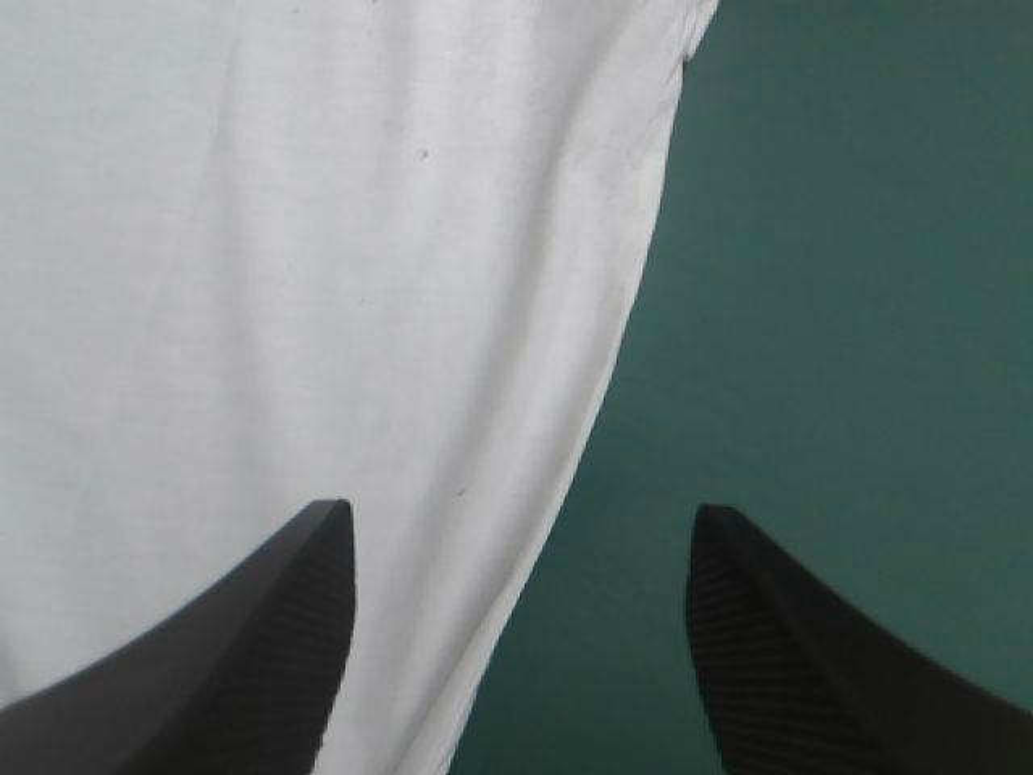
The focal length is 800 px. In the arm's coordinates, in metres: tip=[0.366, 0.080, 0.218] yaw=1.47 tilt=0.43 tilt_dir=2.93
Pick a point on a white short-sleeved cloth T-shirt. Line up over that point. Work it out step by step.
White short-sleeved cloth T-shirt: pixel (325, 242)
Where the gripper would land: (496, 480)
Error right in the image ≈ -0.056 m
Error up in the image ≈ 0.073 m
Image right, in the arm's axes = (cos(yaw), sin(yaw)) = (cos(1.47), sin(1.47)) = (0.101, 0.995)
Image up, in the arm's axes = (-sin(yaw), cos(yaw)) = (-0.995, 0.101)
Move = error right × image right + error up × image up = -0.056 × (0.101, 0.995) + 0.073 × (-0.995, 0.101) = (-0.078, -0.048) m
Goal = tip + move = (0.366, 0.080) + (-0.078, -0.048) = (0.288, 0.032) m
Length of the move = √((-0.078)² + (-0.048)²) = 0.092 m
Lined up before moving (within 0.02 m)? 0.092 ≥ 0.02, so no
